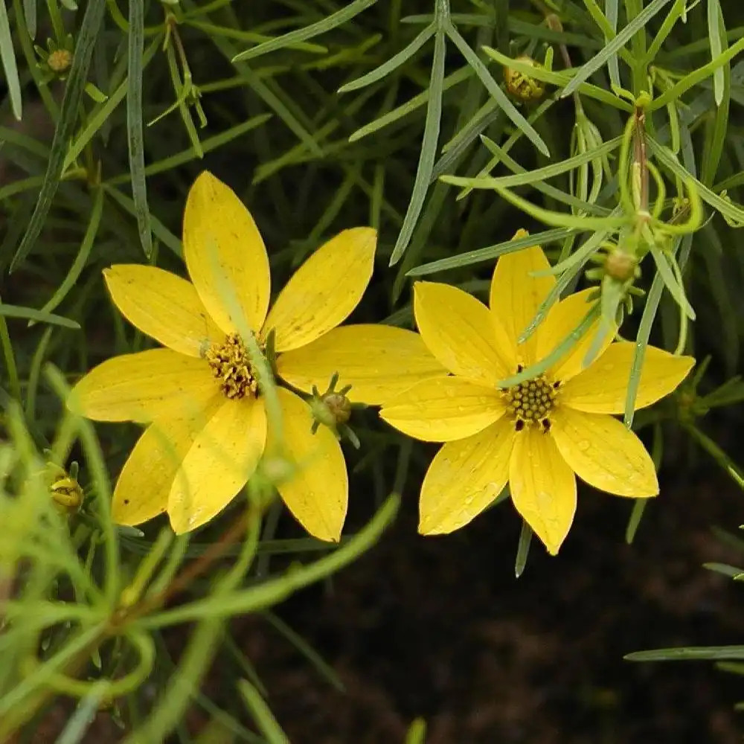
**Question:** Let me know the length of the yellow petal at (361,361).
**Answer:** ~0.022 m

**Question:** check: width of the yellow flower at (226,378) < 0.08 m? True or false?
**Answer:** True

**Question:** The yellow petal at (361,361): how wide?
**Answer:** ~0.011 m

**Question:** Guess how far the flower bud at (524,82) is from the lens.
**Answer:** ~0.199 m

